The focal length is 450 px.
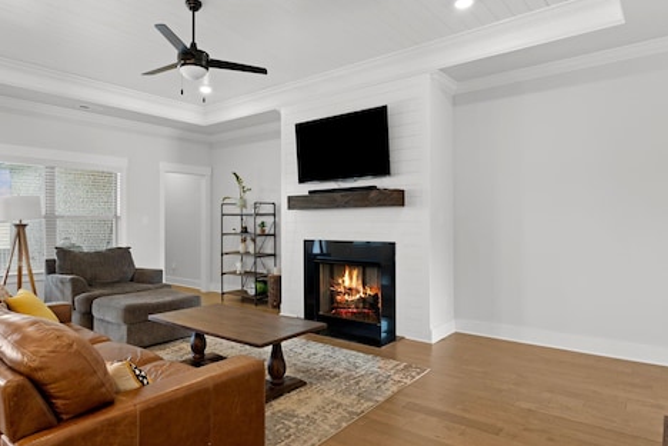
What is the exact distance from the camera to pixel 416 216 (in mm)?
4613

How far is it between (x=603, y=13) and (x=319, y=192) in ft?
10.0

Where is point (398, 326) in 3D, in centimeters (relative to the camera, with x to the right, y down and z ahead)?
(67, 109, 474)

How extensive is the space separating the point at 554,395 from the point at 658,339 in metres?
1.42

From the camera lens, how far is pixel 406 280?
184 inches

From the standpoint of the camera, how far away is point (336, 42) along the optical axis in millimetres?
4246

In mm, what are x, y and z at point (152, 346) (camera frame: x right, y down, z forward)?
(-1752, 1187, 4177)

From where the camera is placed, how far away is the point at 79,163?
5.82 metres

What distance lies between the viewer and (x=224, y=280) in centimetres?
736

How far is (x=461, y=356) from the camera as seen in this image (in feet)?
13.5

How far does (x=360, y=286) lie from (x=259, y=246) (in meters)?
2.40

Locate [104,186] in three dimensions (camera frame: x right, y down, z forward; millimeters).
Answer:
(-3262, -516, 6157)

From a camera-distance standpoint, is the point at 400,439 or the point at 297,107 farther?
the point at 297,107

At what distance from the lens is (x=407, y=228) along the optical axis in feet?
15.3

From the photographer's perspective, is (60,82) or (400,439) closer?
(400,439)

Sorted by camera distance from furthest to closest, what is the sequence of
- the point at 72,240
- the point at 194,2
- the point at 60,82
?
the point at 72,240, the point at 60,82, the point at 194,2

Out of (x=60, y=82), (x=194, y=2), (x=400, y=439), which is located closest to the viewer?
(x=400, y=439)

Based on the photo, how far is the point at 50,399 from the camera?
1.42m

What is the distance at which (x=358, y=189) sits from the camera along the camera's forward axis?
495 cm

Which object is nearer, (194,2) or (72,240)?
(194,2)

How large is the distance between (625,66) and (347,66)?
2.56 metres

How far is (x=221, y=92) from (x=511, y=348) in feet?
14.8

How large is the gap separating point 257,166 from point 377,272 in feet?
9.87
